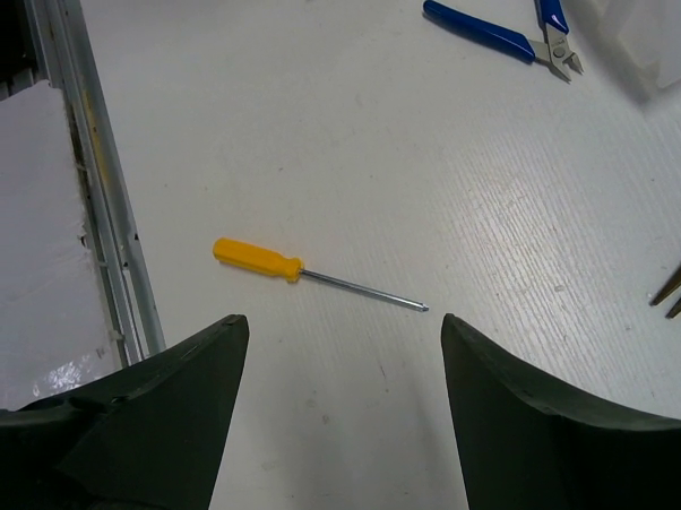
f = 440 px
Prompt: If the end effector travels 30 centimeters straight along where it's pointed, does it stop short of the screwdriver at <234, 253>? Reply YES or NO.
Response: NO.

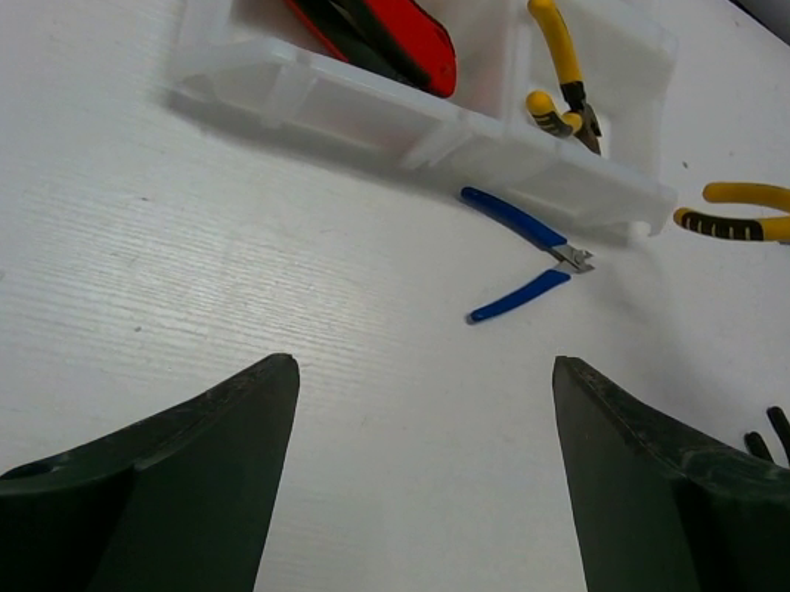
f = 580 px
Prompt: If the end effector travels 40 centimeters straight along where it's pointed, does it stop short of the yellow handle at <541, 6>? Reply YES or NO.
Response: NO.

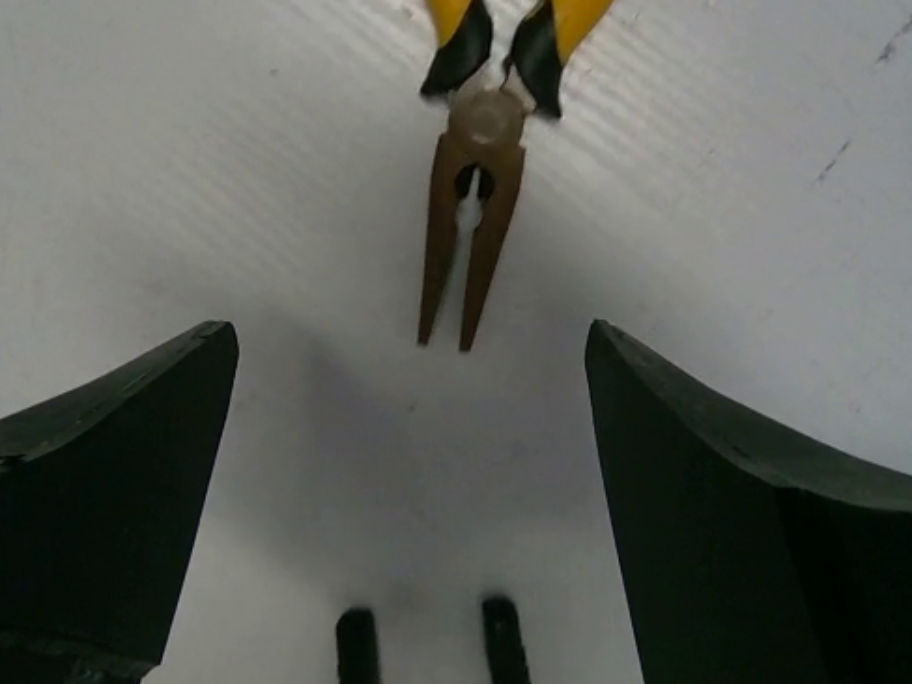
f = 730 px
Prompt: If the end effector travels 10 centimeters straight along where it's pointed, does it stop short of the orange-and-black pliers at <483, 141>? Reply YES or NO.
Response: NO.

